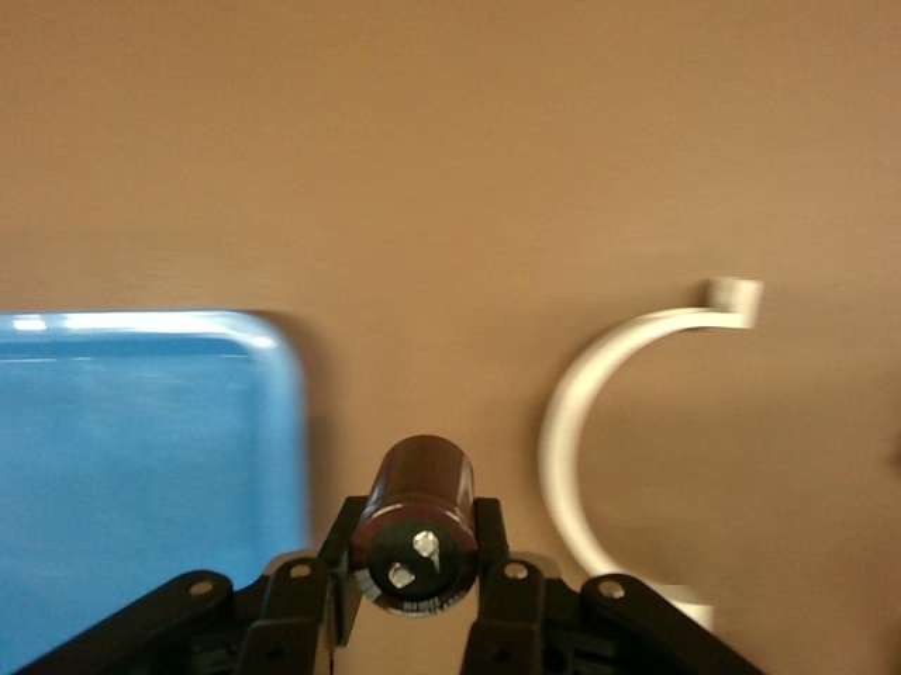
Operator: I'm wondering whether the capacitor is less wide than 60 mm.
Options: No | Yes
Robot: Yes
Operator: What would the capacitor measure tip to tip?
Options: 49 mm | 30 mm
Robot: 49 mm
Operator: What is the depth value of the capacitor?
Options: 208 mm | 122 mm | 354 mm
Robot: 122 mm
